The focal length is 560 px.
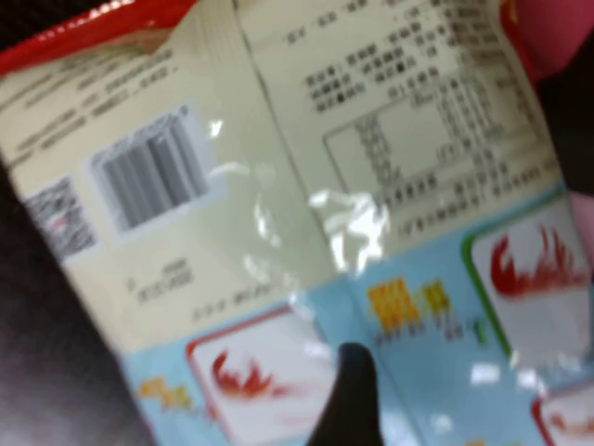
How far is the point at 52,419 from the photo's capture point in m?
0.201

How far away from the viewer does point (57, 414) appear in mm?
201

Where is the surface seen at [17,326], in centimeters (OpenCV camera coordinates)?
(-9.7, 3.2, 19.8)

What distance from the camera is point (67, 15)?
19.1 centimetres

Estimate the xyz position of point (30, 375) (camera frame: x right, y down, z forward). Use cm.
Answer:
(-9.3, 4.9, 20.0)

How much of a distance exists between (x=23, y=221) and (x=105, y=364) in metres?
0.057

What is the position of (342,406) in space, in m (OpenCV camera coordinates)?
(0.008, 0.028, 0.093)

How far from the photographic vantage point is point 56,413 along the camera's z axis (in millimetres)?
201

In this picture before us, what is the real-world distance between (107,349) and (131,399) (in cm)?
2.0

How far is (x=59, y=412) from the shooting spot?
0.202 meters

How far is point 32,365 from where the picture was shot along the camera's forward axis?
0.199 meters

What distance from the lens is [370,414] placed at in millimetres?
89

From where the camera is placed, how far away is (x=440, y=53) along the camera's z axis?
11.8cm

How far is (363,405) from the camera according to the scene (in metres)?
0.091
